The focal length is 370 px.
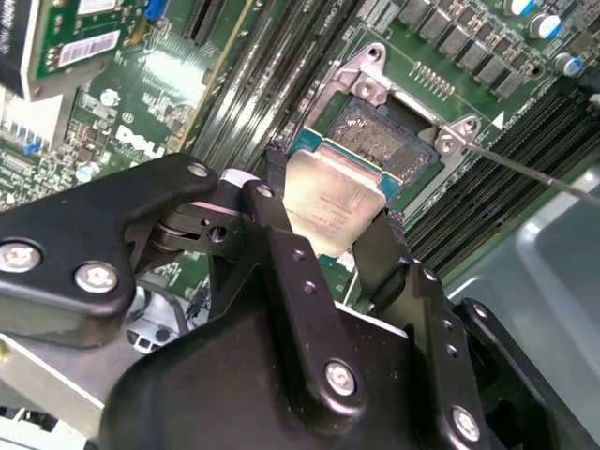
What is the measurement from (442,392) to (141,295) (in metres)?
0.241

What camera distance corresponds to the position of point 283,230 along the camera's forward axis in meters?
0.092

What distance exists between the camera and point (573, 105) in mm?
160

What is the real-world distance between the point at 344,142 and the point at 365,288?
0.244 ft

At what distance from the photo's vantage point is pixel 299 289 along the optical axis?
0.076 metres

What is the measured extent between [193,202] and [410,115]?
11.5 cm

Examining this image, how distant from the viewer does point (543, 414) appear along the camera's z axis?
0.083m

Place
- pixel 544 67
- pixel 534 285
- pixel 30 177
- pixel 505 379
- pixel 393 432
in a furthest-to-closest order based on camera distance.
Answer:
pixel 30 177, pixel 534 285, pixel 544 67, pixel 505 379, pixel 393 432

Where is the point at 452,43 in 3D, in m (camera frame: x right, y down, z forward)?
(0.061, -0.071, 0.146)

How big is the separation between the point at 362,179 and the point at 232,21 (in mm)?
86

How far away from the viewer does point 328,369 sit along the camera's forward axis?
0.062m

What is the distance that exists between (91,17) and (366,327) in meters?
0.119

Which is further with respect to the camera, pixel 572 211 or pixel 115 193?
pixel 572 211

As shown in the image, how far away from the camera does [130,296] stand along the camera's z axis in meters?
0.063

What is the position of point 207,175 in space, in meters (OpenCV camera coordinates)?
(-0.025, -0.013, 0.105)

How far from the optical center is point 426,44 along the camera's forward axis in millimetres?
153

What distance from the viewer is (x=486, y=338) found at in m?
0.103

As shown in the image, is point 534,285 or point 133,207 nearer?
point 133,207

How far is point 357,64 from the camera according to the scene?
6.25 inches

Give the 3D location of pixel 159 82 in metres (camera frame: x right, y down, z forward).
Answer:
(-0.064, -0.065, 0.170)

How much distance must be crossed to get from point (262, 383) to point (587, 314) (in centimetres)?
15.4

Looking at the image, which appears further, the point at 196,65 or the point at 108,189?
the point at 196,65

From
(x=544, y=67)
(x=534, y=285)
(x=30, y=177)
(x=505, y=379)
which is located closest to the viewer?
(x=505, y=379)
